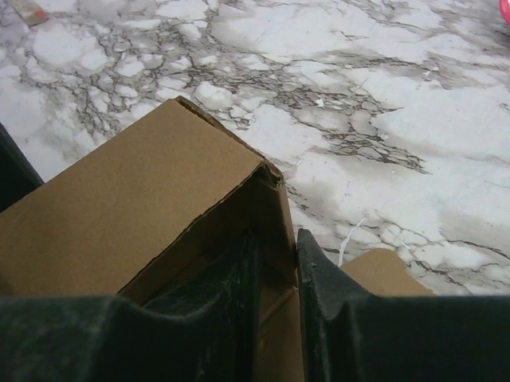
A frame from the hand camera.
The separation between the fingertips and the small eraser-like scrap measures 40.9 cm.
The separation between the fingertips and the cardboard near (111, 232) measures 7.2 cm.
